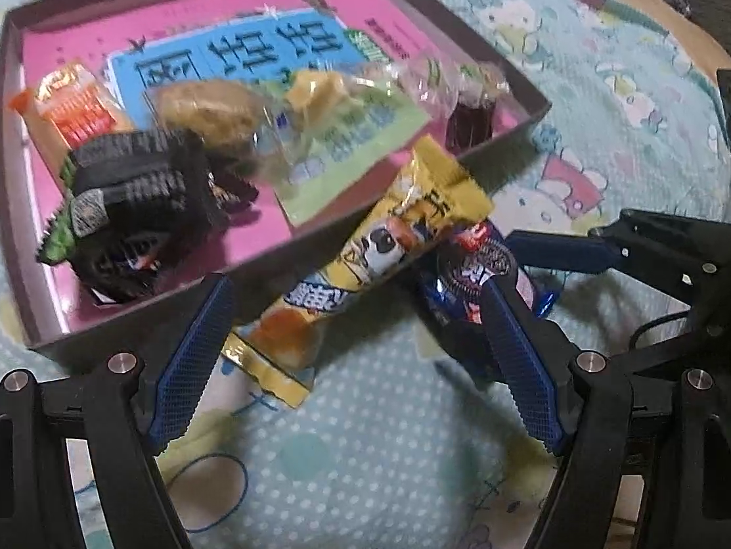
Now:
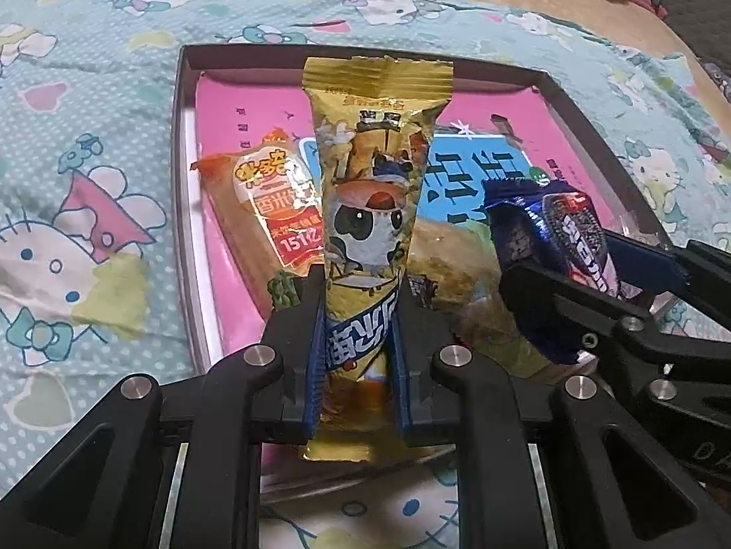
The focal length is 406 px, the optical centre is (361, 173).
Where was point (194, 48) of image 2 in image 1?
[15, 12]
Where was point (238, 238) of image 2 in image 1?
[44, 139]
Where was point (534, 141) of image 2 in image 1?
[351, 7]
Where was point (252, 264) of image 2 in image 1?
[53, 155]
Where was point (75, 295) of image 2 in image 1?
out of view
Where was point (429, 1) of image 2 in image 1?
out of view
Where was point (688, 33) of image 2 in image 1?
out of view
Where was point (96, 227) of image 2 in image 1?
out of view
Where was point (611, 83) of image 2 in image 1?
out of view
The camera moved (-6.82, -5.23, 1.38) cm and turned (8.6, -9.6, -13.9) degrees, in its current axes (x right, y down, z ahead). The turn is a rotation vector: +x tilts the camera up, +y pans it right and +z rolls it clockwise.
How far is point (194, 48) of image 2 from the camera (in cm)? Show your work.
Match in image 1: (15, 12)
Lens distortion: too large to triangulate
Depth: about 21.6 cm
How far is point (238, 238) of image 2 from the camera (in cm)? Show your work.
Match in image 1: (44, 139)
Lens distortion: too large to triangulate
Depth: about 16.3 cm
